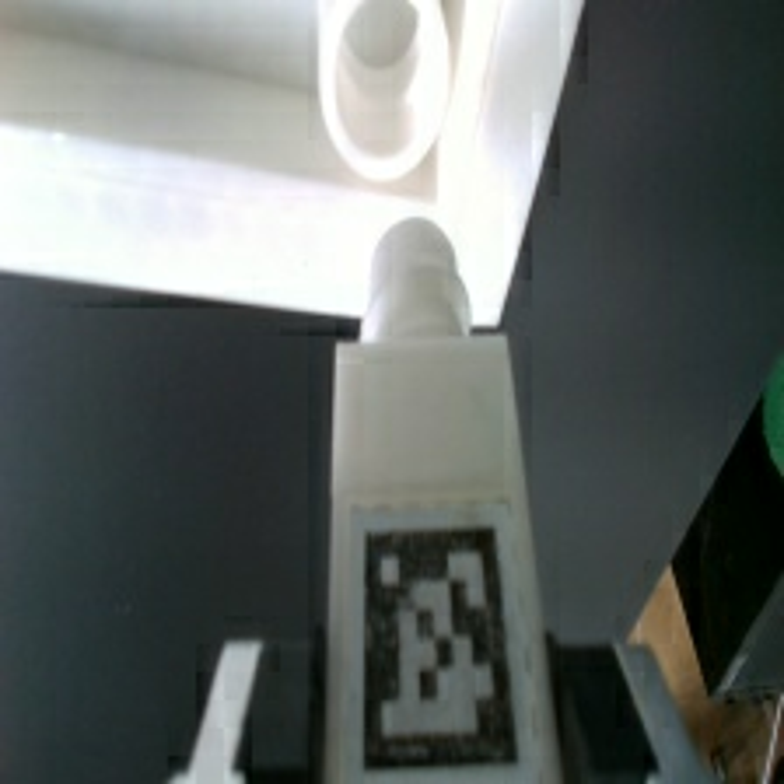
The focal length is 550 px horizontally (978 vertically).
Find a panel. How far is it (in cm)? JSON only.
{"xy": [176, 211], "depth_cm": 14.7}
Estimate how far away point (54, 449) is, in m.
0.219
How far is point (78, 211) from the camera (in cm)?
14.4
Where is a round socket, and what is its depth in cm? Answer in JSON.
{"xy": [386, 71], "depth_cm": 16.0}
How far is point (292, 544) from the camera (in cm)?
25.9
